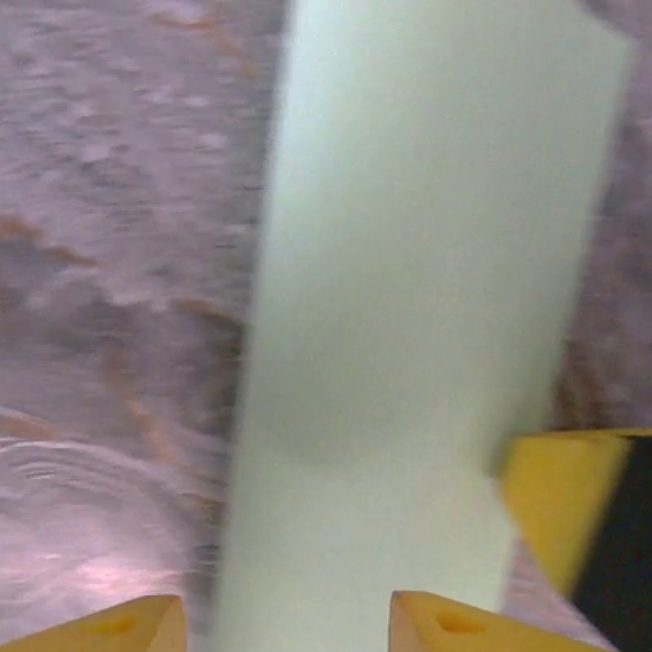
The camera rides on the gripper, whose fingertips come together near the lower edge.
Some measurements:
(1) Along the gripper's pointing direction, how far is the fingertip plane from the green paper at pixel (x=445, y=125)? Answer in a sentence.
Solution: The gripper's remaining advance to be level with the green paper is 7.9 cm.
(2) sideways move needed to align with the green paper? Answer in a sentence.
Solution: To be in line with the green paper, the fingertips should slide 3.5 cm right.
(3) wrist view, fingers at the green paper, up or down? Answer in a sentence.
Solution: Seen from the hand camera, aiming at the green paper calls for a shift up.
